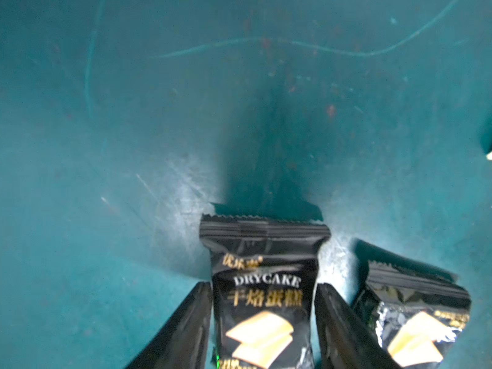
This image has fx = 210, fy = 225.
How far left or right of the fingertips is the black packet @ [412, 306]? 6.3 cm right.
